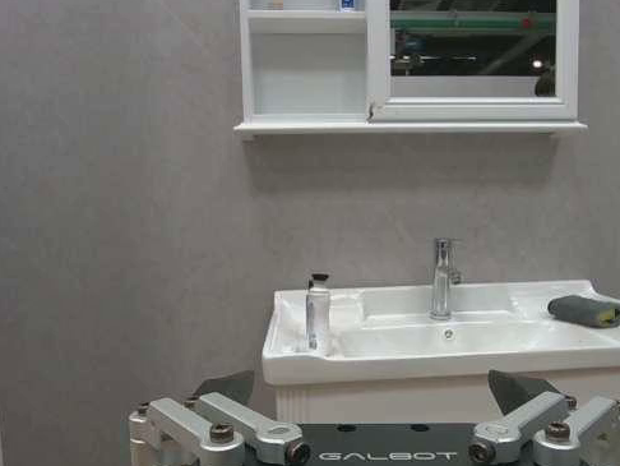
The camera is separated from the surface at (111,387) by 1.3 meters.
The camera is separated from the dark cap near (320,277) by 0.9 meters.
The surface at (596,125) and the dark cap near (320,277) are 0.9 meters apart.
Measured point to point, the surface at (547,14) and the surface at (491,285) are 0.6 meters apart.
